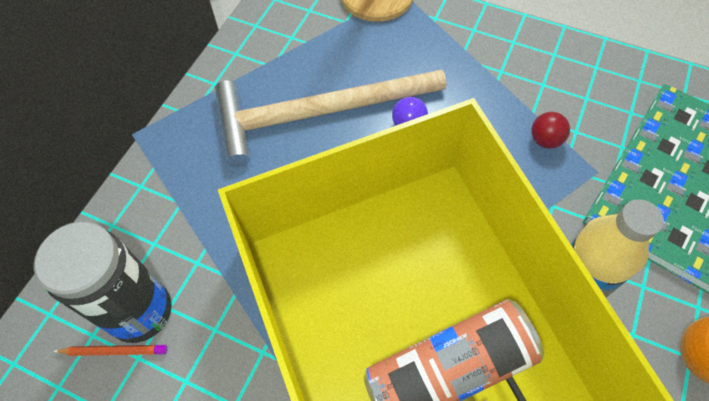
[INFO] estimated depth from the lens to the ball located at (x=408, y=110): 63 centimeters
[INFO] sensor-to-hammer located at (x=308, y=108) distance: 66 centimeters
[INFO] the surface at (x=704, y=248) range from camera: 58 centimeters
